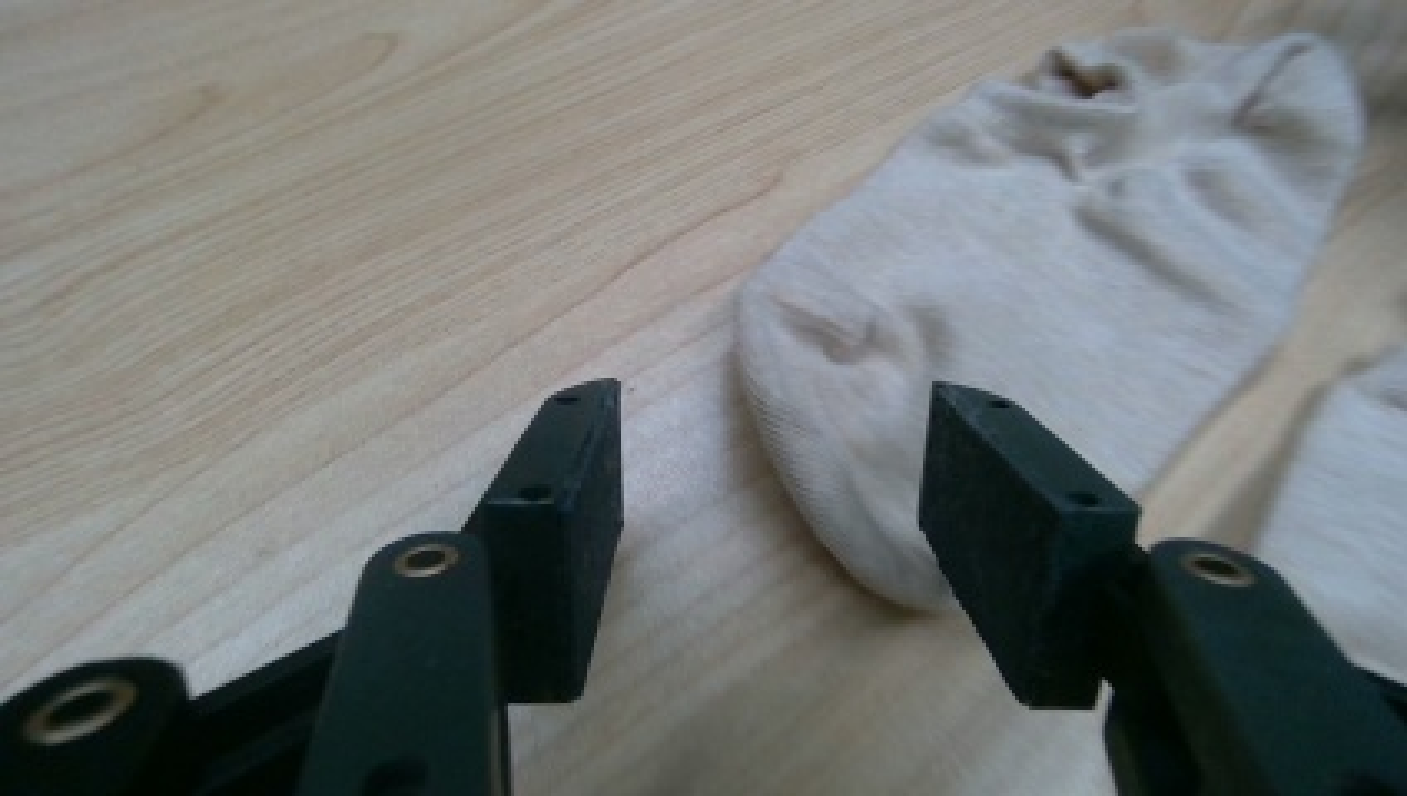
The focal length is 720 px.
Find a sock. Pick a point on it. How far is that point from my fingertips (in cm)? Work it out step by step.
Where the fingertips would meet: at (765, 446), depth ~ 11.4 cm
Sock: at (1056, 263), depth ~ 15.1 cm
Ahead = object depth - fingertip depth = 15.1 - 11.4 = 3.7 cm
Right of the fingertips ~ 6.5 cm
Down from the fingertips ~ -3.6 cm
Distance = sqrt(ahead**2 + right**2 + down**2) = sqrt(3.7**2 + 6.5**2 + (-3.6)**2) = 8.3 cm
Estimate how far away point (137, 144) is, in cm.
15.5
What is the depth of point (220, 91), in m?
0.166
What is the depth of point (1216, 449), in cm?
13.1
